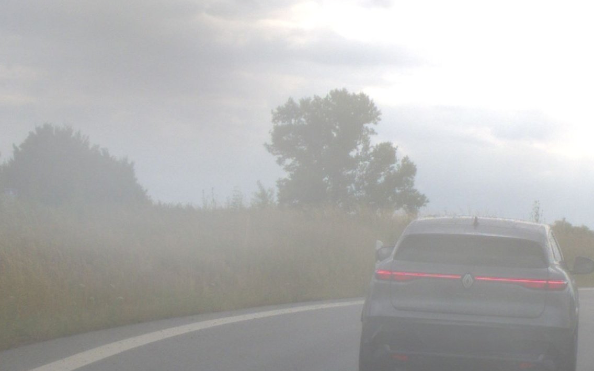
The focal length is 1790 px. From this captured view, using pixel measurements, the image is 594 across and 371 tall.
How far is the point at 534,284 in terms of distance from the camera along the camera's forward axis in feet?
44.2

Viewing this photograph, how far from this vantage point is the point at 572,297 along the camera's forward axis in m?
13.5

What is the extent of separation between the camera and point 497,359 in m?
13.4

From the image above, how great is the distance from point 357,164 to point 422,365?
1.59 m

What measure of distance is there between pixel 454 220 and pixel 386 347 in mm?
1085

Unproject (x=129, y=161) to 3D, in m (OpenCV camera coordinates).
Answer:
(-2.14, -0.31, 22.96)

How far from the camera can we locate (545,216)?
13.5 metres

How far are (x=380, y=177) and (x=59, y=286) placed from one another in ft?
48.3

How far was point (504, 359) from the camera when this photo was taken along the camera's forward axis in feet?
44.0

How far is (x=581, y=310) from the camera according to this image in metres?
13.4

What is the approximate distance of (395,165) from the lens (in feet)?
45.2

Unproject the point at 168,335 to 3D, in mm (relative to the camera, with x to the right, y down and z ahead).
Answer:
(-1378, 1601, 19207)

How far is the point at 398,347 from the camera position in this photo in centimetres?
1354

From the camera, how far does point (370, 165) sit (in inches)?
541

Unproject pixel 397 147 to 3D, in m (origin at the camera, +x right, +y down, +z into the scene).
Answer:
(0.76, -0.28, 13.49)
